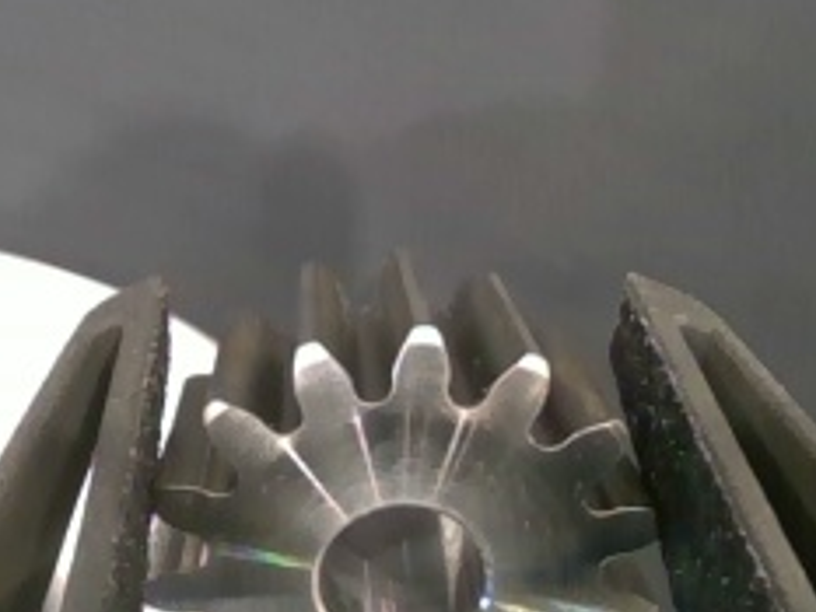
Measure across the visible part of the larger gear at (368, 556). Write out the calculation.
Real size ~ 3.8 cm
Edge pixels: (208, 556), (611, 556)
Apparent size = 611 - 208 = 403 px
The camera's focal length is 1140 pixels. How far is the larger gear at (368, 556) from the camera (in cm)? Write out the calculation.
Distance = focal length * real size / apparent size = 1140 * 3.8 / 403 = 10.7 cm
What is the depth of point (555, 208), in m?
0.20
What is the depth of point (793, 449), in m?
0.10
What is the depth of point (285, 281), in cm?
19.8
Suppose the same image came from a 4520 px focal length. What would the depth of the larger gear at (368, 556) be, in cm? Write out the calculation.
Distance = focal length * real size / apparent size = 4520 * 3.8 / 403 = 42.6 cm
